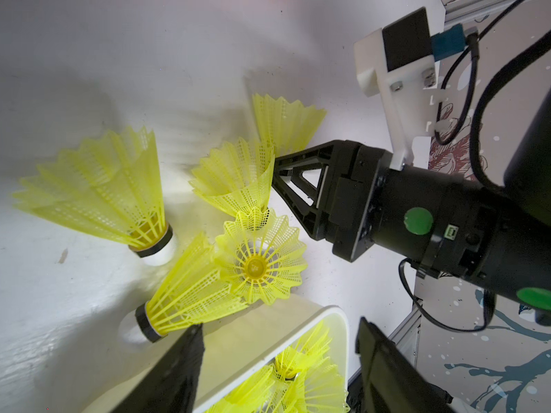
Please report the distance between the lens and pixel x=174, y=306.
It's roughly 5.8 in from the lens.
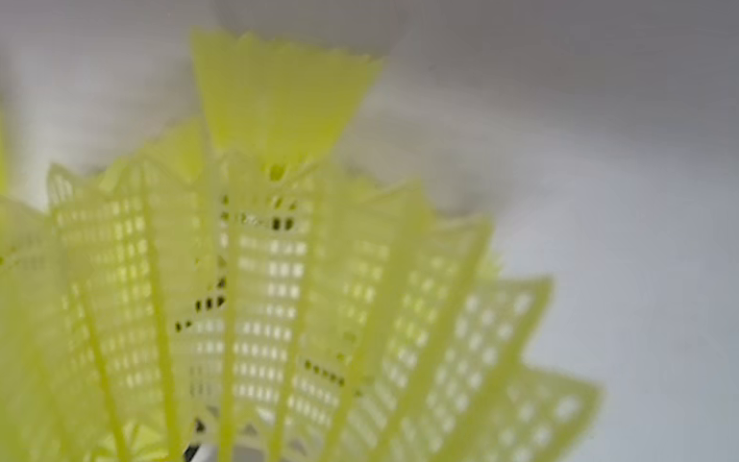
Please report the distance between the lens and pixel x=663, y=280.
It's roughly 10.0 in from the lens.
